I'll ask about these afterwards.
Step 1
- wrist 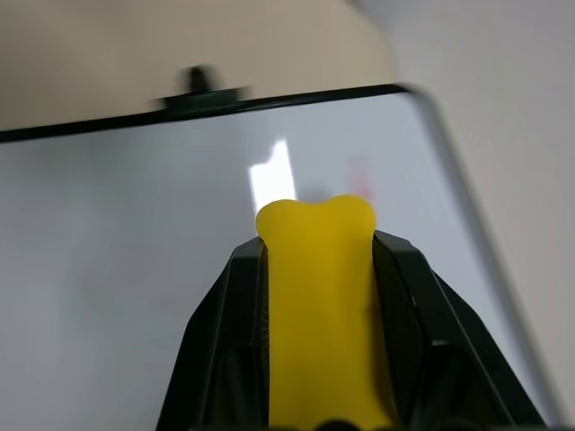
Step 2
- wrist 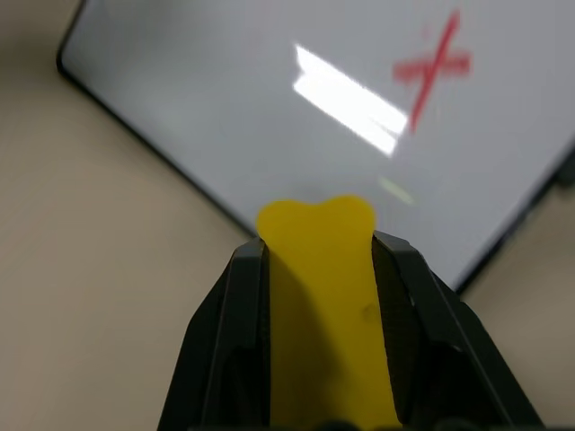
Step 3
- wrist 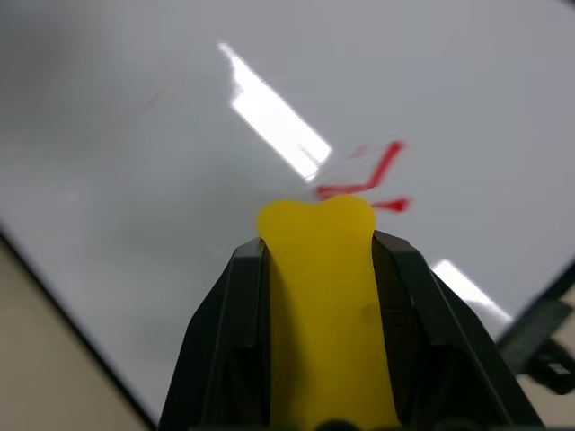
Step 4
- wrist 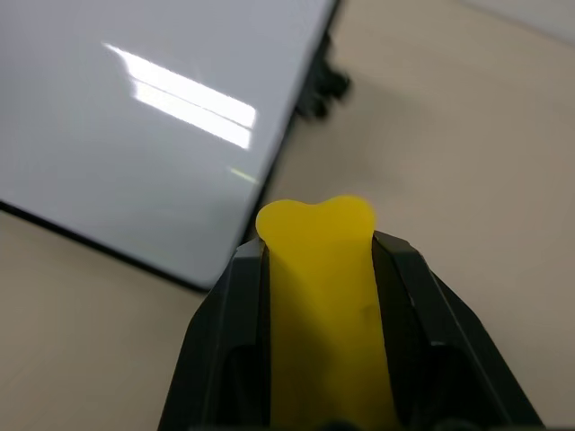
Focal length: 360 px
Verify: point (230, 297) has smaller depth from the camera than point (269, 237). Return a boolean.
True
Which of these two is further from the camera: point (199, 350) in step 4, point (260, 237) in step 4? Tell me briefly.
Point (260, 237) in step 4 lies farther out.
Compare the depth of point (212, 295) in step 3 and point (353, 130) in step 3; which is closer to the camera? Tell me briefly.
I'd say point (212, 295) in step 3.
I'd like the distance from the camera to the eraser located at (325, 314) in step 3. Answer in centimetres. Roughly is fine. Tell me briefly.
It's 9 centimeters away.
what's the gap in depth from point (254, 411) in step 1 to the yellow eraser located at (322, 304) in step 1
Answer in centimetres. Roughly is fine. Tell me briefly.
Depth difference is 2 centimeters.
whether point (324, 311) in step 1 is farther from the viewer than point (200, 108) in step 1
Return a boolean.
False
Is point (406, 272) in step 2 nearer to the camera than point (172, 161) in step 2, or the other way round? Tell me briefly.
Point (406, 272) in step 2, I think.
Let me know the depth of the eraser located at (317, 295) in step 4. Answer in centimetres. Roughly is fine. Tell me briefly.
The depth is 9 centimeters.
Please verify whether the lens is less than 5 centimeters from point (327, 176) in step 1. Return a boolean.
False
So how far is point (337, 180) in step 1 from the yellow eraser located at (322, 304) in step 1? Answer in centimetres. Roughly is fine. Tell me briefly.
~6 centimeters
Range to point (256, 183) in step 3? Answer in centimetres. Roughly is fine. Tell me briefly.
Approximately 13 centimeters.
